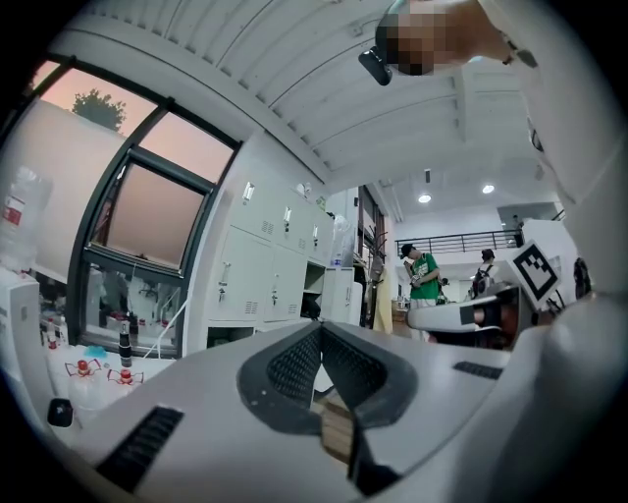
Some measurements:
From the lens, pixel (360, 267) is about two hundred twenty-one centimetres away.
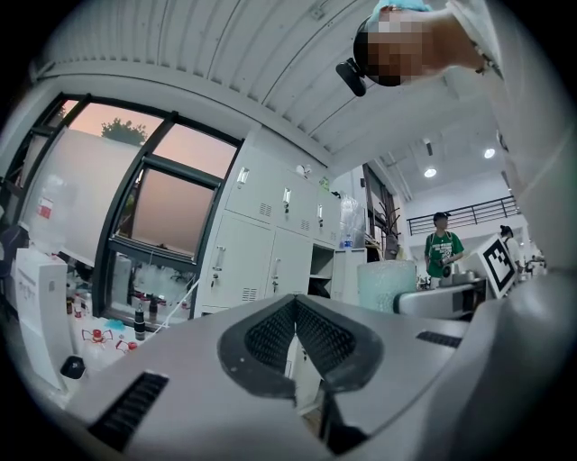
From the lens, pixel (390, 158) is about three hundred ninety-seven centimetres away.
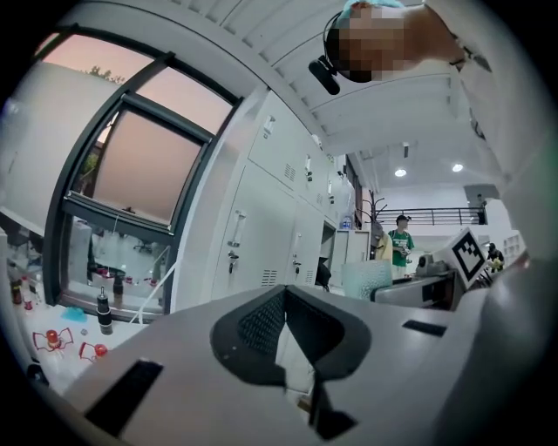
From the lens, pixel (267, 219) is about forty-six centimetres away.
